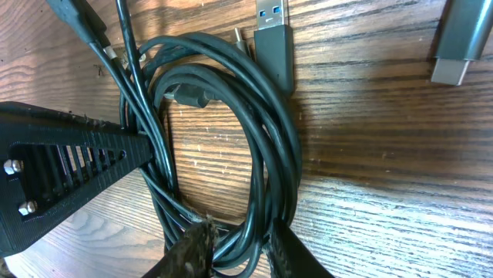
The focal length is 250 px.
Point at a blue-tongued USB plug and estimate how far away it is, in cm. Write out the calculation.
Pixel: (271, 35)
Edges: (255, 48), (293, 46)
Span in the image = √((293 − 255)² + (48 − 46)²) = 38 px
Actual span ≈ 1.6 cm
Distance = focal length × actual span / span in the image = 250 × 1.6 / 38 = 10.5 cm
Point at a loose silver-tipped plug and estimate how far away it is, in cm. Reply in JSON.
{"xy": [454, 47], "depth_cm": 7.4}
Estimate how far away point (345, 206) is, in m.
0.11
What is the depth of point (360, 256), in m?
0.11
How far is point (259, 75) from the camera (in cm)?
9.7
